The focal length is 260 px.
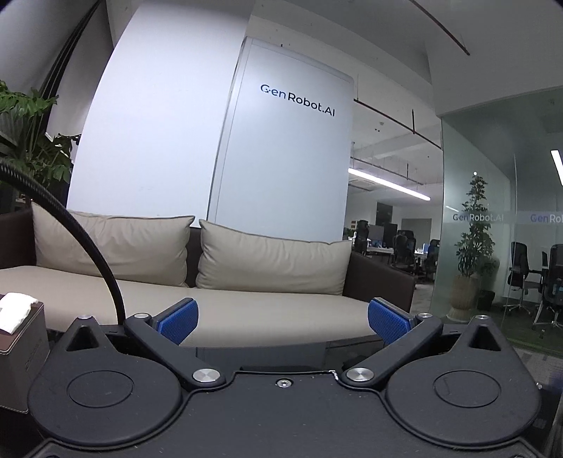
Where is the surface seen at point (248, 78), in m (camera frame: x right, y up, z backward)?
(-0.273, 1.079, -1.583)

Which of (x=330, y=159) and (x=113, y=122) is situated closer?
(x=113, y=122)

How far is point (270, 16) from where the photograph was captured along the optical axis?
2084mm

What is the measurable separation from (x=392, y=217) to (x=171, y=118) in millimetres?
5224

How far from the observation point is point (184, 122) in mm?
1438

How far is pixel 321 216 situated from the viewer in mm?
1852

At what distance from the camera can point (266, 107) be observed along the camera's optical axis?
1.65 metres

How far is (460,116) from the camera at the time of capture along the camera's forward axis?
2.14 metres

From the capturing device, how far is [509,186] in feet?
6.20

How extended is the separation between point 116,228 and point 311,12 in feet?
8.76

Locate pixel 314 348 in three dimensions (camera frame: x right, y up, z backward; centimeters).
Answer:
(6.6, -28.4, -60.5)

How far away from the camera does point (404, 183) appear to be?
5484 mm

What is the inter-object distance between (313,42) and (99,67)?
8.711 ft

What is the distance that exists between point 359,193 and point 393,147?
1.39 metres

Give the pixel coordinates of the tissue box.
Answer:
(21, 338)

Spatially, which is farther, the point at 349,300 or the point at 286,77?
the point at 286,77

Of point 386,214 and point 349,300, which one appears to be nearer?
point 349,300

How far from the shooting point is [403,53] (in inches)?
92.94
